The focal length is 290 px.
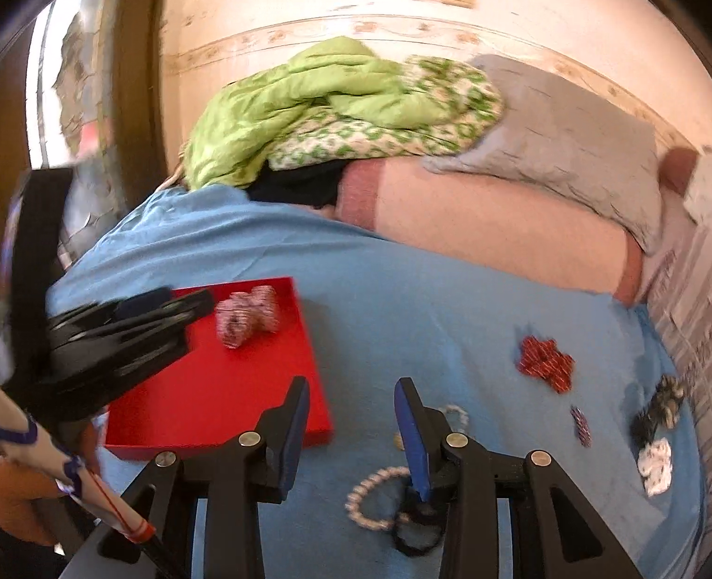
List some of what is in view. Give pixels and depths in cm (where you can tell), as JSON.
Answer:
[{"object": "red scrunchie", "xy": [545, 357], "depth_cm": 31.7}, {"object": "green quilt", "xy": [319, 95], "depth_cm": 56.6}, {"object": "small beaded clip", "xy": [581, 425], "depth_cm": 25.4}, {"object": "tray", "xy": [216, 390], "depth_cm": 27.6}, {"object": "dark scrunchie", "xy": [660, 404]}, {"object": "black hair tie", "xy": [417, 535]}]

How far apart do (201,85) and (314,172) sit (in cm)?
76.4

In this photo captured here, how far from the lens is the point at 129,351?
0.09 metres

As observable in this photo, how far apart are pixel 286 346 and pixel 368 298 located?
152mm

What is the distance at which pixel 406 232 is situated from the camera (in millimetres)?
610

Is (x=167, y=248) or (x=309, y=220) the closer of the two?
(x=167, y=248)

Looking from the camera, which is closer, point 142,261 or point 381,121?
point 142,261

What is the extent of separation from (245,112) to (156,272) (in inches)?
17.90

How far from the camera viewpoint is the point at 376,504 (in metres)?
0.20

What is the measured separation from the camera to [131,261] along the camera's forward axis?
1.422 ft

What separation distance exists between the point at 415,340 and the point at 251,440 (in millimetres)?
321

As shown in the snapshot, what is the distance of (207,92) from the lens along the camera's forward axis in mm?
825

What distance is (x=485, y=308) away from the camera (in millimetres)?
442

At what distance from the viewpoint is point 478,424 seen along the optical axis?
272mm

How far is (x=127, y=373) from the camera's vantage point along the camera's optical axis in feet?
0.28

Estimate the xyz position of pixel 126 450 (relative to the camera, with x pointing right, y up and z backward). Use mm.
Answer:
(-216, -146, -172)

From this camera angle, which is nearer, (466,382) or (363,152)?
(466,382)

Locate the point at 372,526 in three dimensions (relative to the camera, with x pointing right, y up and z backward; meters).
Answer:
(0.015, -0.198, -0.180)
